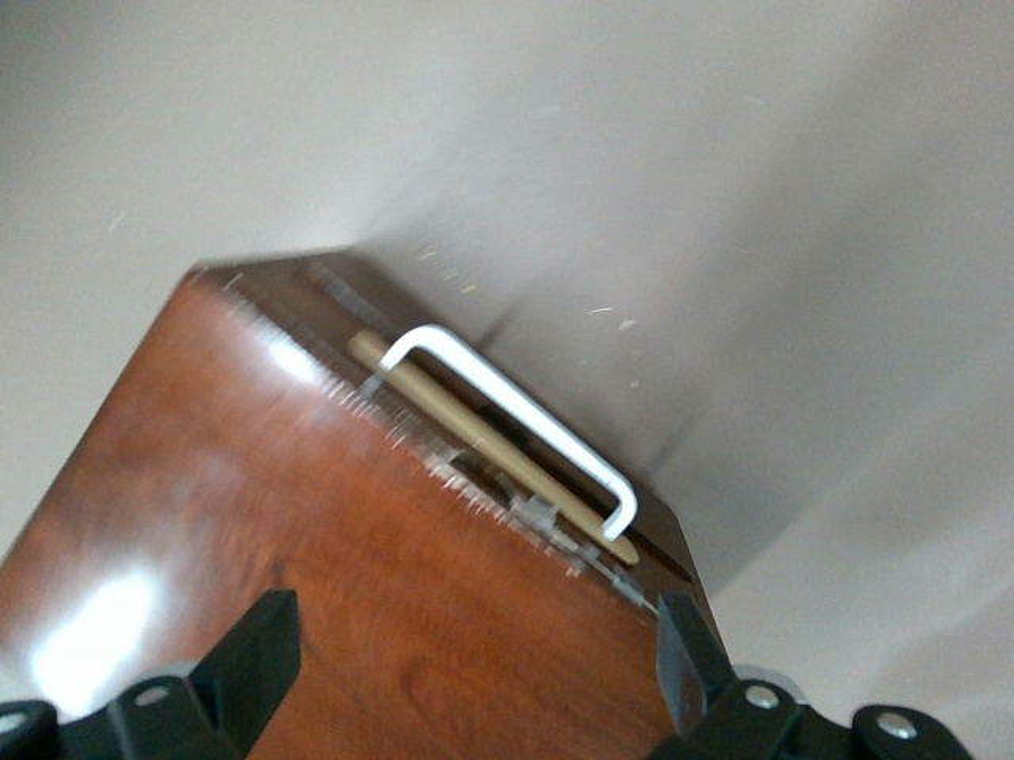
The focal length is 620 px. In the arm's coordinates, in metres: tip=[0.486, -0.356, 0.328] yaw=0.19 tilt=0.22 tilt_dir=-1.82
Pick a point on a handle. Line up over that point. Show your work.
Handle: at (438, 341)
Spot straight below the gripper: (524, 402)
Error right in the image ≈ -0.047 m
Error up in the image ≈ 0.036 m
Image right, in the arm's axes = (cos(yaw), sin(yaw)) = (cos(0.19), sin(0.19)) = (0.982, 0.189)
Image up, in the arm's axes = (-sin(yaw), cos(yaw)) = (-0.189, 0.982)
Move = error right · image right + error up · image up = -0.047 · (0.982, 0.189) + 0.036 · (-0.189, 0.982) = (-0.053, 0.026) m
Goal = tip + move = (0.486, -0.356) + (-0.053, 0.026) = (0.433, -0.330) m
Distance to move = √((-0.053)² + 0.026²) = 0.059 m
Already lined up (within 0.02 m)? 0.059 ≥ 0.02, so no
